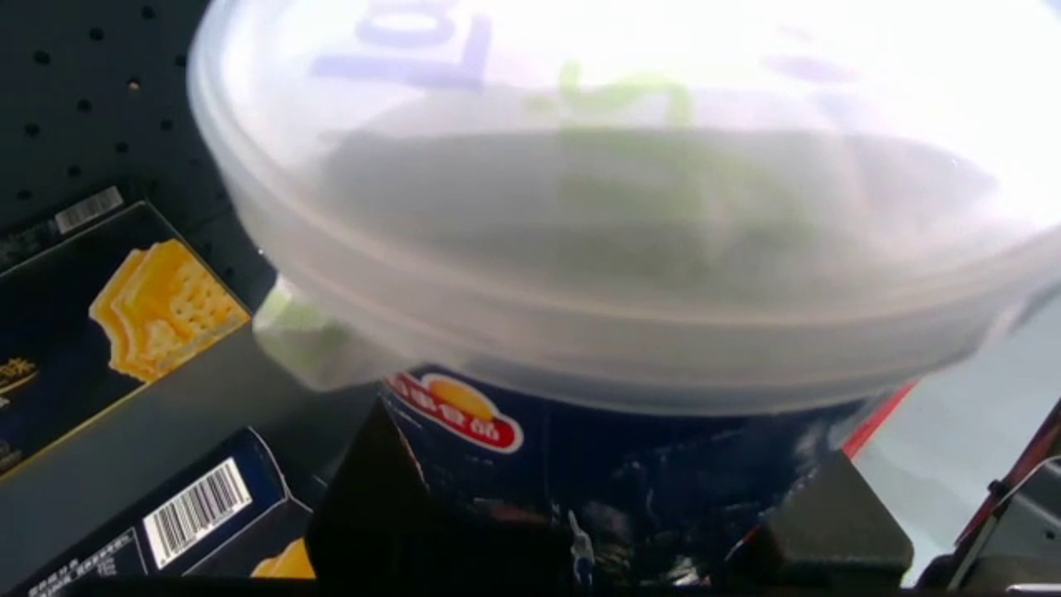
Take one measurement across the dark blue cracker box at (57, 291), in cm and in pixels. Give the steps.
Actual size ≈ 10.5 cm
Opposite edges: (18, 229), (125, 396)
Size in pixels = sqrt((125 - 18)^2 + (396 - 229)^2) = 198 px
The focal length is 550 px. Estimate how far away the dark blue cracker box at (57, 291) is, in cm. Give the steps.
Distance = focal length * actual size / size in pixels = 550 * 10.5 / 198 = 29.2 cm
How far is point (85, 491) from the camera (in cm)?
28.4
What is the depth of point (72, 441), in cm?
30.3
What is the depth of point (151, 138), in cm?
28.3
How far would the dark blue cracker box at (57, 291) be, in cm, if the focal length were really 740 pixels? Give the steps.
Distance = focal length * actual size / size in pixels = 740 * 10.5 / 198 = 39.2 cm
